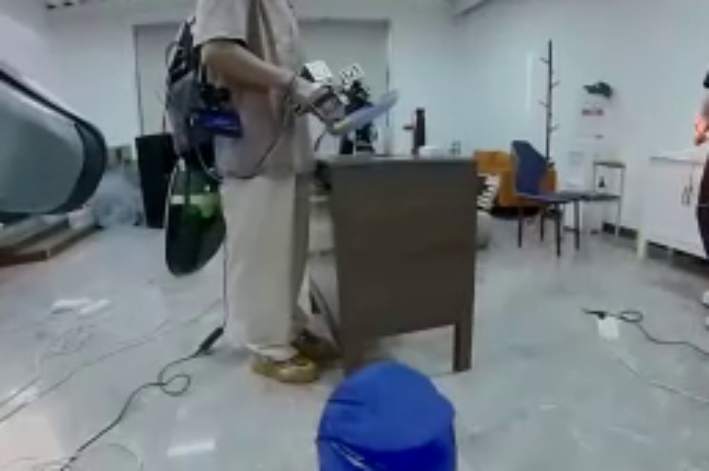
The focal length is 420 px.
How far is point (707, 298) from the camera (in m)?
1.969
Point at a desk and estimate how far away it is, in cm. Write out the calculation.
Pixel: (404, 241)
Edges: (391, 338), (396, 159)
Size in pixels = √((396 - 391)² + (338 - 159)²) = 179 px
Real size ≈ 56.9 cm
Distance from the camera = focal length × real size / size in pixels = 420 × 56.9 / 179 = 133.5 cm
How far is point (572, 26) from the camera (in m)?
3.581
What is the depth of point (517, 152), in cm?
303.0
